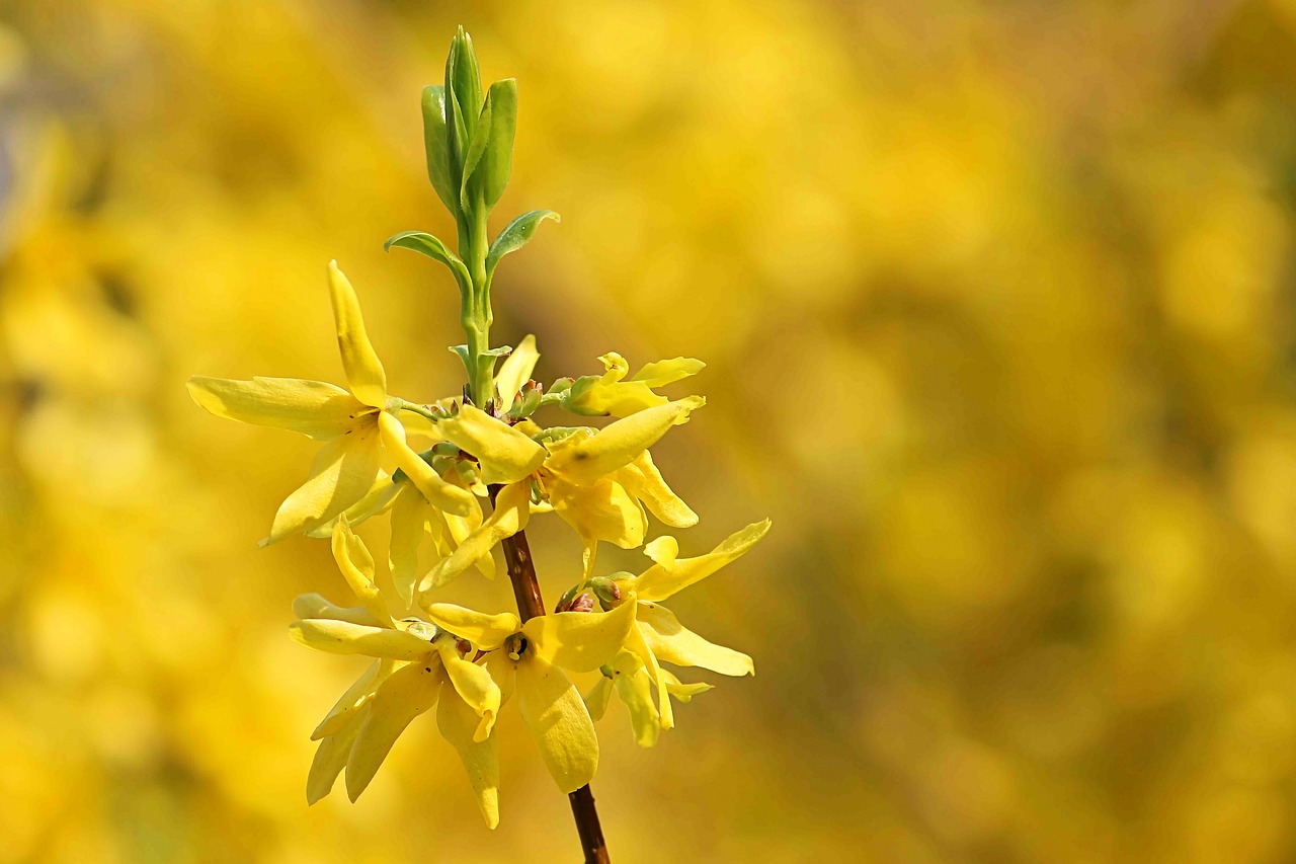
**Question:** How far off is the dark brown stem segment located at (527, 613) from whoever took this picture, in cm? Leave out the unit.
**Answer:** 14.2

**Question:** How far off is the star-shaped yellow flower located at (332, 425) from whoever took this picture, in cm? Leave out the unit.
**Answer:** 14.4

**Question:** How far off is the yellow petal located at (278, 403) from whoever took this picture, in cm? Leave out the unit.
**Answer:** 14.1

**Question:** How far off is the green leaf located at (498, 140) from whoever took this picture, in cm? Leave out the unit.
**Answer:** 14.4

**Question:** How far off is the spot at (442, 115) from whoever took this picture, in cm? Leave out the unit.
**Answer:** 14.7

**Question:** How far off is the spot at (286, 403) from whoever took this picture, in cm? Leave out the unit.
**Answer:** 14.2

